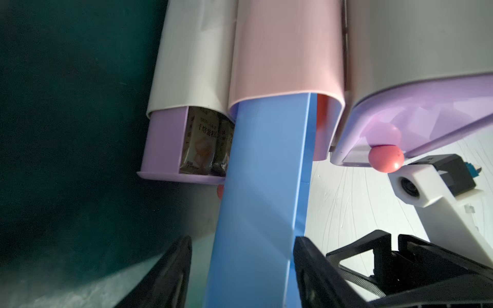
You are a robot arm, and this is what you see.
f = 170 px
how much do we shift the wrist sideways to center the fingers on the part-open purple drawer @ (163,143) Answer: Around 0.053 meters to the left.
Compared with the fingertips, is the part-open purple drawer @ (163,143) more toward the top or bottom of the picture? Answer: The part-open purple drawer @ (163,143) is closer to the top edge than the fingertips.
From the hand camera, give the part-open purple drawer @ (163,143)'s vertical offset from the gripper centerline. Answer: A correction of 0.040 meters up.
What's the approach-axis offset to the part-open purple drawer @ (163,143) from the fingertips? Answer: 0.041 meters or so.
